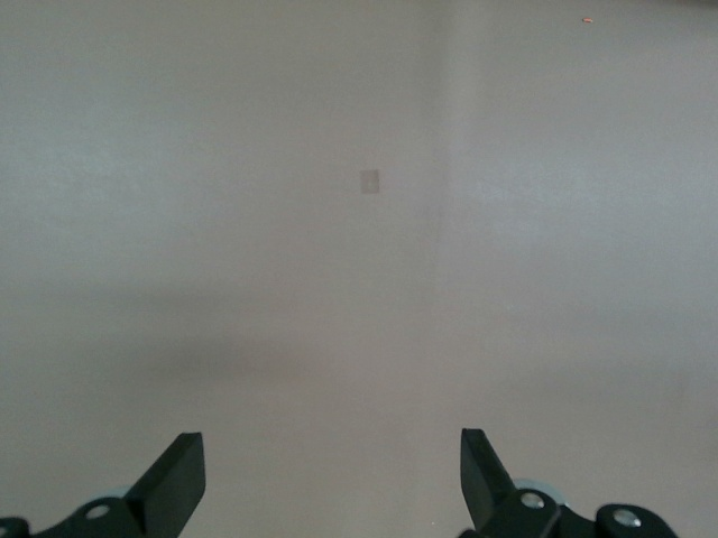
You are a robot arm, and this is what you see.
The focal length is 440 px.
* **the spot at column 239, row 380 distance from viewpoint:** 0.572 m
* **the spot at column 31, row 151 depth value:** 0.536 m
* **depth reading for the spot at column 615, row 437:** 0.597 m
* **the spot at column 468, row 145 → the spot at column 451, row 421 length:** 0.366 m
